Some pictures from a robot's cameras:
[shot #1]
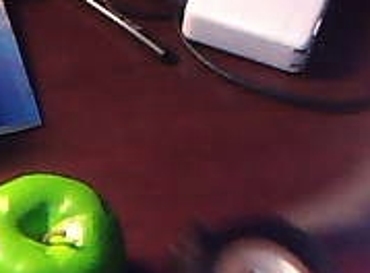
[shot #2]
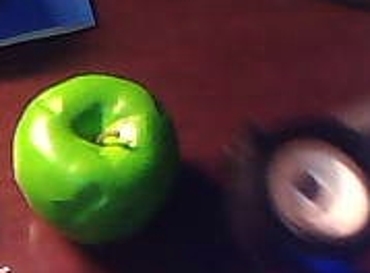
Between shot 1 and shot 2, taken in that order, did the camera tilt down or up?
down
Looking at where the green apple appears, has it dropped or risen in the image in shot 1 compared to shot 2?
dropped
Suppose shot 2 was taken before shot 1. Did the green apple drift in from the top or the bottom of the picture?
the top
